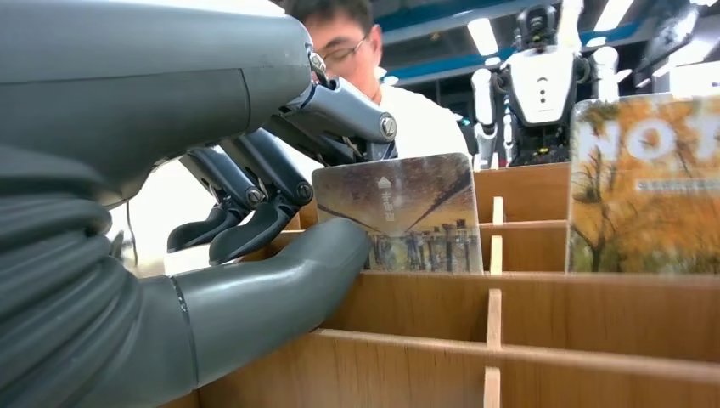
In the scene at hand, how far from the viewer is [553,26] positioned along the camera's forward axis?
71.40 inches

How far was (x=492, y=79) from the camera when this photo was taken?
1.926 m
